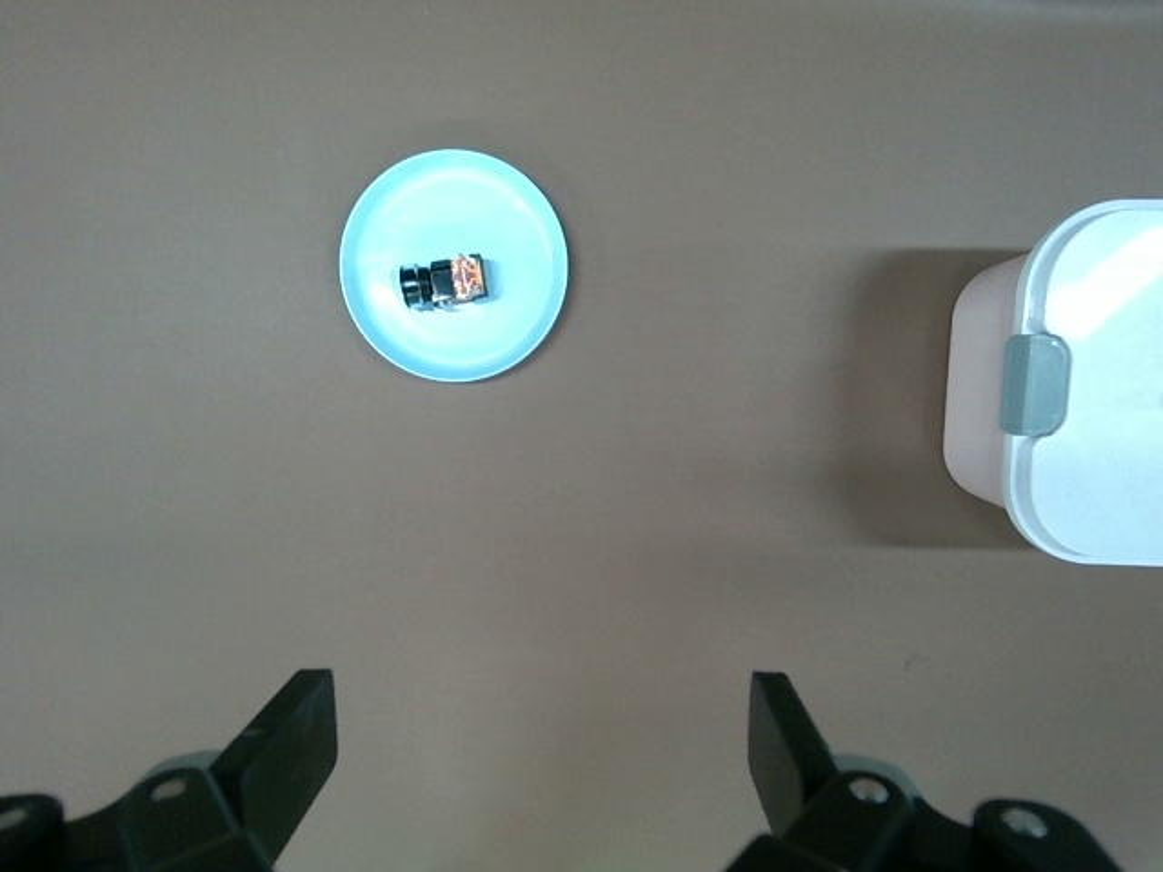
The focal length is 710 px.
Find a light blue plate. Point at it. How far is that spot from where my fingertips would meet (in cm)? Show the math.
Where the fingertips would meet: pixel (542, 710), depth ≈ 16.4 cm
Light blue plate: pixel (442, 204), depth ≈ 57.6 cm
Ahead = object depth - fingertip depth = 57.6 - 16.4 = 41.2 cm
Right of the fingertips ≈ -10.8 cm
Down from the fingertips ≈ -25.9 cm
Total distance = sqrt(ahead^2 + right^2 + down^2) = sqrt(41.2^2 + (-10.8)^2 + (-25.9)^2) = 49.8 cm
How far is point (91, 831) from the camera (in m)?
0.102
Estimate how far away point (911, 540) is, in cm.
62.0
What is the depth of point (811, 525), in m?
0.617
